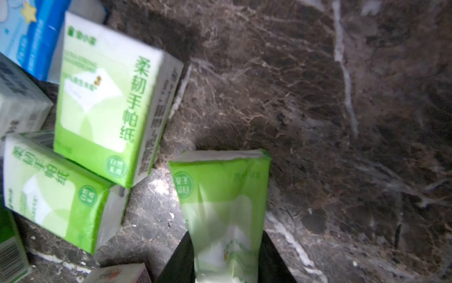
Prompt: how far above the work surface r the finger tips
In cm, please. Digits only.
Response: 2.1

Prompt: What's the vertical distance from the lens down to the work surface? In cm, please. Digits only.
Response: 10.3

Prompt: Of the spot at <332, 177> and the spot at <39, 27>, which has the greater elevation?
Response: spot at <39, 27>

